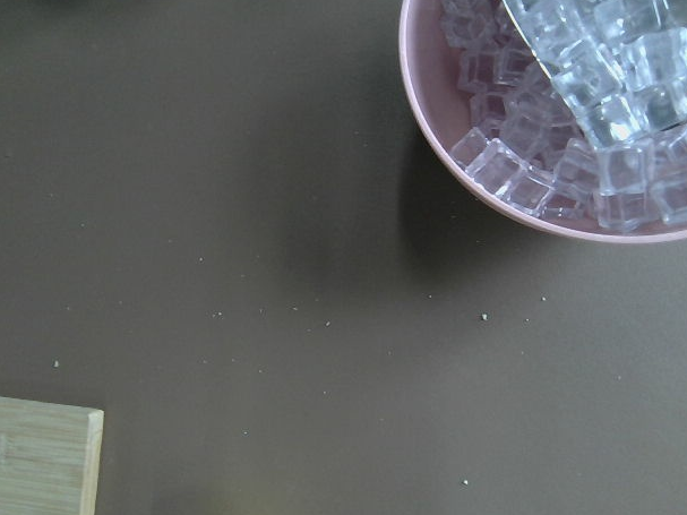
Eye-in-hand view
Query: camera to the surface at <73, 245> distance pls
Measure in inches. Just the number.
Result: 15
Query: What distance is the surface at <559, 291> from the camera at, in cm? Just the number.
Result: 32
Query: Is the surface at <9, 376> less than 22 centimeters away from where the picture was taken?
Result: no
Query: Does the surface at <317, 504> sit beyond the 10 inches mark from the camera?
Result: yes
